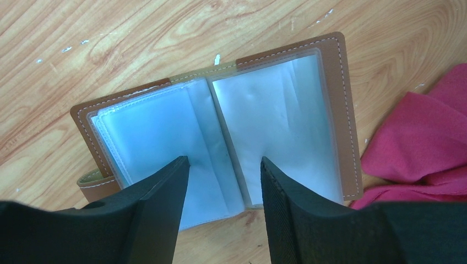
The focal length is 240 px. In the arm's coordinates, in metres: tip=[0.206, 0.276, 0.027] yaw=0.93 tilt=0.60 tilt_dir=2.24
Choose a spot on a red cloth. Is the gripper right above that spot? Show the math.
Red cloth: at (416, 153)
Going straight down, the gripper lands at: (221, 161)
Error right in the picture: about 0.122 m
Error up in the picture: about 0.005 m
Picture right, in the arm's axes = (cos(yaw), sin(yaw)) = (cos(0.93), sin(0.93)) = (0.598, 0.802)
Picture up, in the arm's axes = (-sin(yaw), cos(yaw)) = (-0.802, 0.598)
Move = error right * picture right + error up * picture up = 0.122 * (0.598, 0.802) + 0.005 * (-0.802, 0.598) = (0.069, 0.101) m
Goal = tip + move = (0.206, 0.276) + (0.069, 0.101) = (0.275, 0.377) m
Distance to move = sqrt(0.069^2 + 0.101^2) = 0.122 m
Lined up (within 0.02 m)? 0.122 >= 0.02, so no
